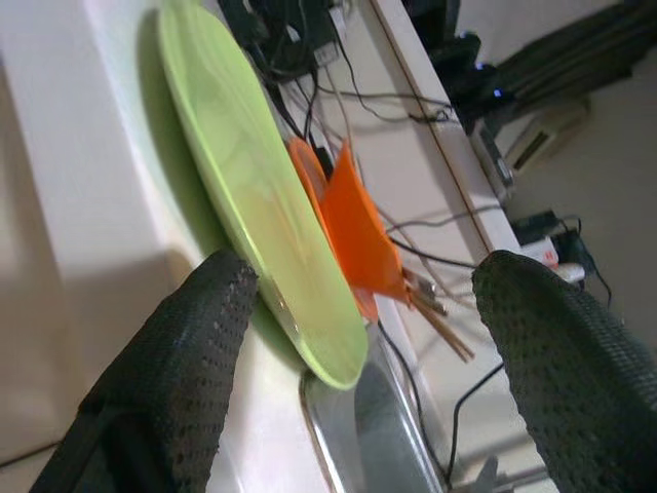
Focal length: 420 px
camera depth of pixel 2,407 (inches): 5.4
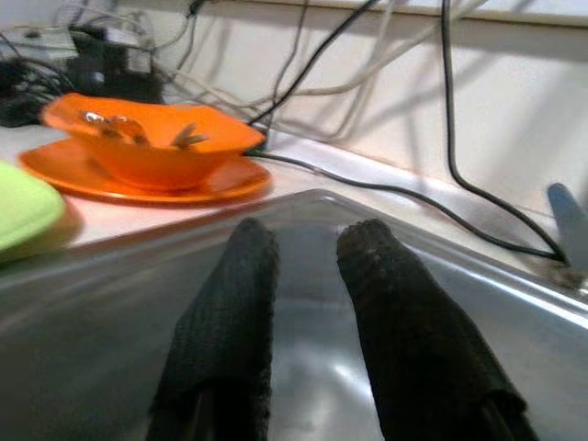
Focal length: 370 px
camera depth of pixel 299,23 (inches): 18.9
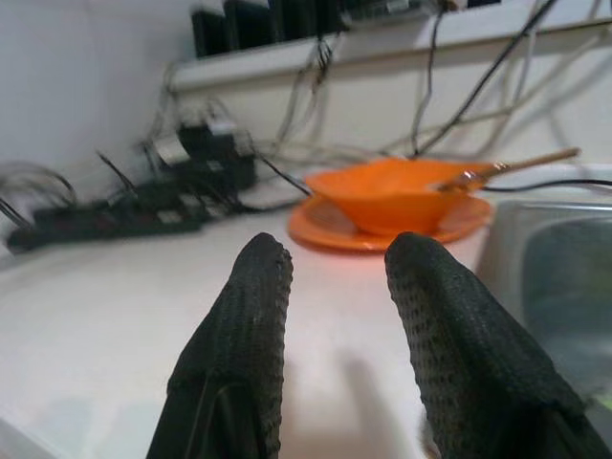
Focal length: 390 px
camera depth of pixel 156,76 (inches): 30.9
